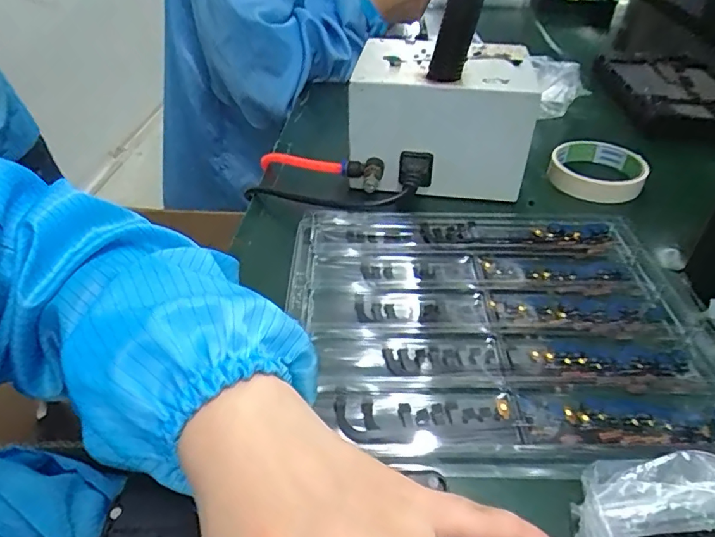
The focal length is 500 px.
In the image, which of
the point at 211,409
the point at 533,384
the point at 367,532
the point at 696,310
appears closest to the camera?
the point at 367,532

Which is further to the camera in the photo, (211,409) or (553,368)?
(553,368)

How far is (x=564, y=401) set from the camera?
0.291 meters

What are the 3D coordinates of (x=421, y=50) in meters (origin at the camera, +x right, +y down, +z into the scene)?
(0.060, -0.204, 0.472)

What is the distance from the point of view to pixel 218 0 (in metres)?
0.628

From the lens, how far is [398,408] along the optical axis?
0.290 m

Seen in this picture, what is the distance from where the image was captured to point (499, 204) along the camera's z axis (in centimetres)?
45.0

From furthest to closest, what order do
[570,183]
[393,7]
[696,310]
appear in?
[393,7] > [570,183] > [696,310]

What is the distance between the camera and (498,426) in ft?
0.915

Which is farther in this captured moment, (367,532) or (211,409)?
(211,409)

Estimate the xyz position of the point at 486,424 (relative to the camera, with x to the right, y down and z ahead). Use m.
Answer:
(0.072, 0.087, 0.280)

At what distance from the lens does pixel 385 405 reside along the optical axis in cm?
29.2

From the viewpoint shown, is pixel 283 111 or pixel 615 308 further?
pixel 283 111

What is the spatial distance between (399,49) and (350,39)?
0.748ft

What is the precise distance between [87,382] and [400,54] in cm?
39.5

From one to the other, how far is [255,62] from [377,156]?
0.295m

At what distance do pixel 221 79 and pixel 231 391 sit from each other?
2.009 feet

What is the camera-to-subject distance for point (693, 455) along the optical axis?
218 mm

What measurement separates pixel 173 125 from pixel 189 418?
0.812 m

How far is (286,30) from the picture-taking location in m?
0.651

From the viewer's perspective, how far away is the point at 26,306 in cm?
26.1

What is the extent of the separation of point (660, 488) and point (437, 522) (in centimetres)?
10.2

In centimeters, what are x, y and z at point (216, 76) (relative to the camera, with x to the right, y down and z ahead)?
(-20.1, -27.3, 71.4)
